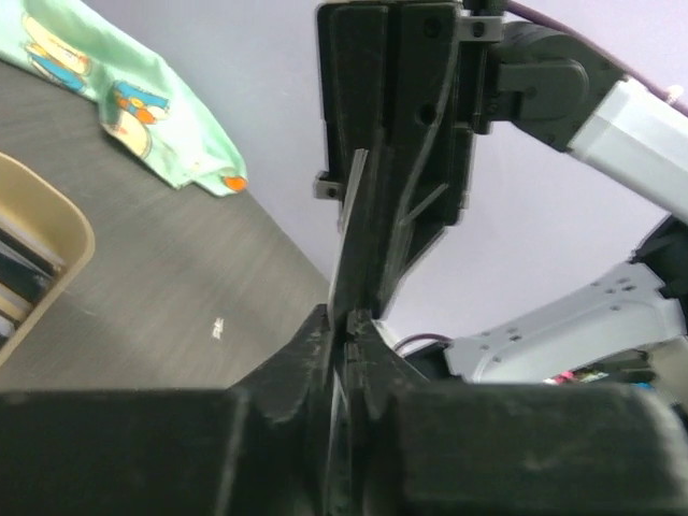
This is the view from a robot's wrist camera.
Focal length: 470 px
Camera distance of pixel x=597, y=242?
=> Approx. 687 millimeters.
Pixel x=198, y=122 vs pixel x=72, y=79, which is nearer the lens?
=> Pixel x=72, y=79.
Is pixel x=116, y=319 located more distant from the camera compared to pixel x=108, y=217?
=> No.
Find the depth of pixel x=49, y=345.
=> Approx. 299 millimeters.
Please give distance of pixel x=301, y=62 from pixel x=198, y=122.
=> Approx. 165 millimeters.
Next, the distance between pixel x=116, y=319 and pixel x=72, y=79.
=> Approx. 279 millimeters.
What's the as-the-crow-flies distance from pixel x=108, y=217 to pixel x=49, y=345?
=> Approx. 148 millimeters.
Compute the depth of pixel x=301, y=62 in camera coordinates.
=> Approx. 629 millimeters.
